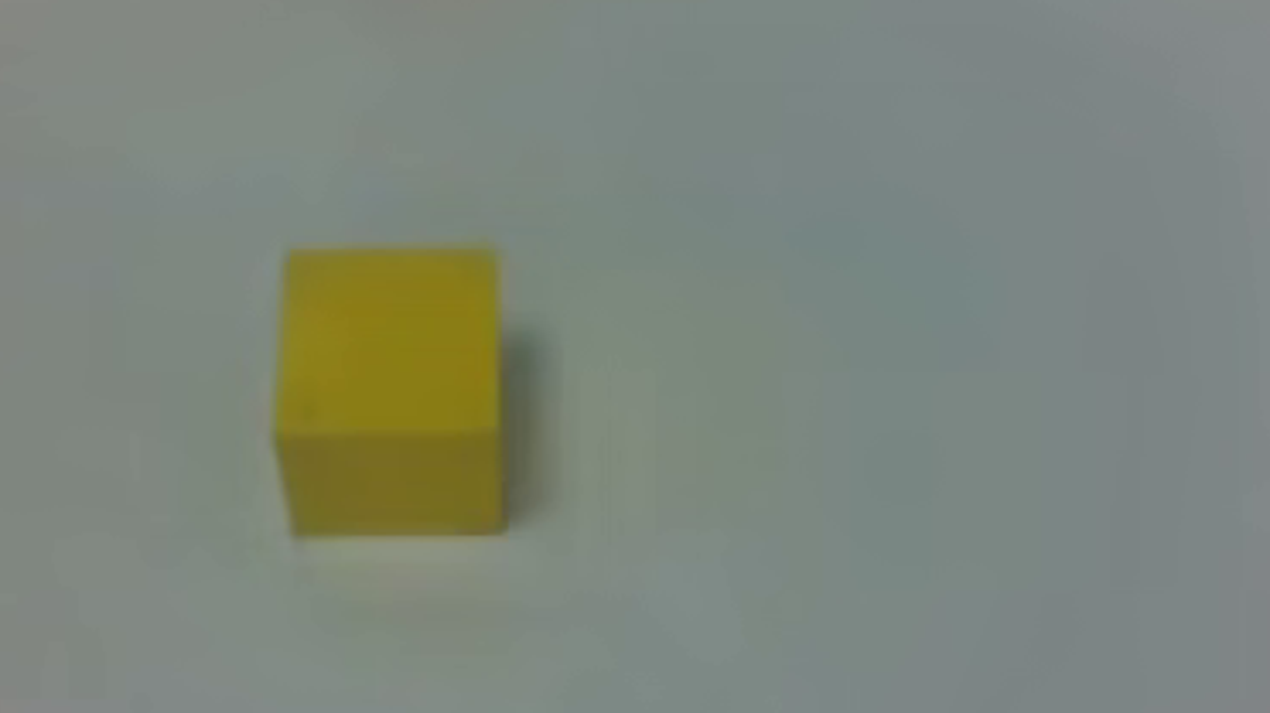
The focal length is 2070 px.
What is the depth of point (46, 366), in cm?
40.4
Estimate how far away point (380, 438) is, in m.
0.350
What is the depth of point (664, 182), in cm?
43.5
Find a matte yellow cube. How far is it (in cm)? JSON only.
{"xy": [394, 332], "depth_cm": 36.0}
